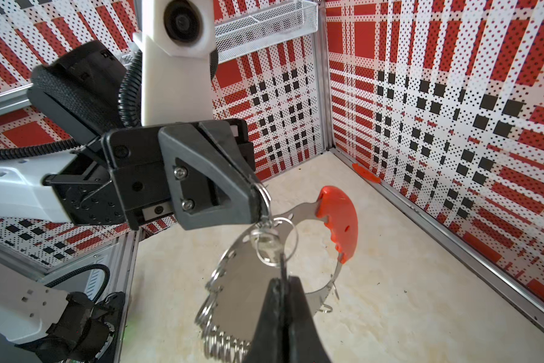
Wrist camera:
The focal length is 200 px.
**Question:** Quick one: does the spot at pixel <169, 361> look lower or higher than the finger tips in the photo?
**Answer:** lower

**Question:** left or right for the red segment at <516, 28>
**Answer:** right

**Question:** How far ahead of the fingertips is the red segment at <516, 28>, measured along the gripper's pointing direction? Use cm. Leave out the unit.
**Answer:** 25.3

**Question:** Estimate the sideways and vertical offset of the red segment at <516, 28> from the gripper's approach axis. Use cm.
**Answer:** right 30.5; up 13.1

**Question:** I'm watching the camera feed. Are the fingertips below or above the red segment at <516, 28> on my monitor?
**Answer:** below

